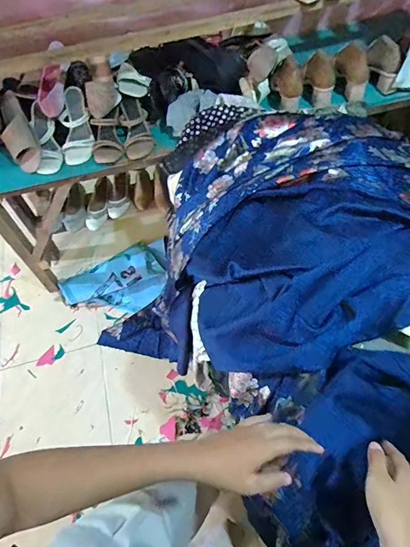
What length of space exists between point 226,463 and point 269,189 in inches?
23.10

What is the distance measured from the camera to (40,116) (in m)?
0.997

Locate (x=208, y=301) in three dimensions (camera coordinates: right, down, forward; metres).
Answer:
(0.008, 0.057, 0.740)

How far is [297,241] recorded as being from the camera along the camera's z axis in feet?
2.168

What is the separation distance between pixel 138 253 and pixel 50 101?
0.676m

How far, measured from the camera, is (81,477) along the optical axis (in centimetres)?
36.0

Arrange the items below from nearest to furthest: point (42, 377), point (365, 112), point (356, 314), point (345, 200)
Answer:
point (356, 314) → point (345, 200) → point (365, 112) → point (42, 377)

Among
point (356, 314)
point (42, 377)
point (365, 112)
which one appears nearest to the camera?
point (356, 314)

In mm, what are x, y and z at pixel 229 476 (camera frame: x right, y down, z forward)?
(27, 221, 384)

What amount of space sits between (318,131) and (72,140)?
2.215ft

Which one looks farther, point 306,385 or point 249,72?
point 249,72

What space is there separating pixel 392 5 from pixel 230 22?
27.56 inches

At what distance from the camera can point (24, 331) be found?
1.424 meters

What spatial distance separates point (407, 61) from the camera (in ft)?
3.131

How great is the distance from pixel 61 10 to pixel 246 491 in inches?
49.45

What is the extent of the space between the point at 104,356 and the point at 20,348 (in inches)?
13.33

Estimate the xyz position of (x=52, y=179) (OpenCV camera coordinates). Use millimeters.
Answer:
(-437, -269, 1013)

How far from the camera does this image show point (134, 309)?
4.741 feet

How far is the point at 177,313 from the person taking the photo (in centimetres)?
102.4

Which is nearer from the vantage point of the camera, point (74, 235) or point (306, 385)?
point (306, 385)

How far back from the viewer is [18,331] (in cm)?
142.4

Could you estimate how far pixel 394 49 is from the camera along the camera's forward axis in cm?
97.3

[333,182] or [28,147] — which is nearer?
[333,182]
